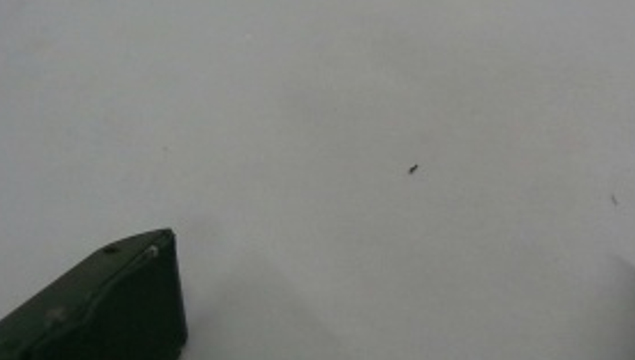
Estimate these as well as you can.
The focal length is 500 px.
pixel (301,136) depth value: 119 mm
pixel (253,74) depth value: 130 mm
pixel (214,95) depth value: 128 mm
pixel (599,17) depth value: 128 mm
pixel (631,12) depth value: 128 mm
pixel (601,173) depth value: 105 mm
